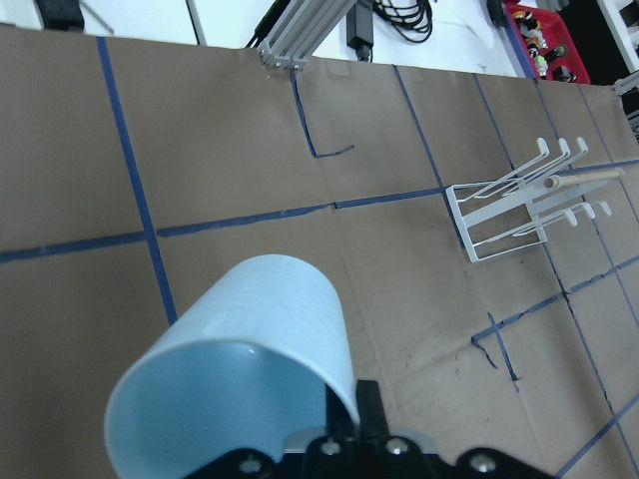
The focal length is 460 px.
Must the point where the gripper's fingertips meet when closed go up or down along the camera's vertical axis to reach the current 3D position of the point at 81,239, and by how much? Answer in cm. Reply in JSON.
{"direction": "up", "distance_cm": 6.0}

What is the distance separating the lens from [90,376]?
41.3 centimetres

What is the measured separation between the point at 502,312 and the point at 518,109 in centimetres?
49.5

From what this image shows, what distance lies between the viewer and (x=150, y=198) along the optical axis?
19.53 inches

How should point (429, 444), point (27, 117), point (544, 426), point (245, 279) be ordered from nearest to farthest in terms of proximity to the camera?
point (429, 444) < point (245, 279) < point (27, 117) < point (544, 426)

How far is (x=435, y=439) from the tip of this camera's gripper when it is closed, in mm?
504

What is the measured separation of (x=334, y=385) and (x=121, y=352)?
1.184ft

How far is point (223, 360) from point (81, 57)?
1.486 ft

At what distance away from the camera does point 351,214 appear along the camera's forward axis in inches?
25.49

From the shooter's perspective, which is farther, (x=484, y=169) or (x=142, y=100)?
(x=484, y=169)

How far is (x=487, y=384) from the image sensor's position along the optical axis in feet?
2.260

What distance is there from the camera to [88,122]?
48.5cm

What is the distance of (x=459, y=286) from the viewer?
0.725 metres

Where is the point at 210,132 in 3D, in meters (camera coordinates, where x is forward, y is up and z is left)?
(0.563, 0.133, 0.136)

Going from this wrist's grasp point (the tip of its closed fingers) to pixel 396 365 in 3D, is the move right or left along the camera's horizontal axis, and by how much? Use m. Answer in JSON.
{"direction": "right", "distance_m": 0.086}

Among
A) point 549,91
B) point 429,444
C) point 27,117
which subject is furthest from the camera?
point 549,91

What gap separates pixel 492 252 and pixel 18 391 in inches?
27.39

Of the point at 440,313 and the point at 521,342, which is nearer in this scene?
the point at 440,313

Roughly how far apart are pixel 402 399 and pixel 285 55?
1.581 ft

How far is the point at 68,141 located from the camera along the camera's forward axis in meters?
0.467

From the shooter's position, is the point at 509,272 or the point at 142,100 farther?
the point at 509,272

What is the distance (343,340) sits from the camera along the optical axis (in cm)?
16.4

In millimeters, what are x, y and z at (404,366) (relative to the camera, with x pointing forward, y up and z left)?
(614, -166, -110)

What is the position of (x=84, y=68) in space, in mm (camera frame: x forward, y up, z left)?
(499, 187, 257)

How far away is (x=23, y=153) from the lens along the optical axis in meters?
0.441

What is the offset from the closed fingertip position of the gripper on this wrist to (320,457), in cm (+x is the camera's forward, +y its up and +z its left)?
(-5.1, 0.6, 1.3)

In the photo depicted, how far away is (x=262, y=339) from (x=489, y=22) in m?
1.343
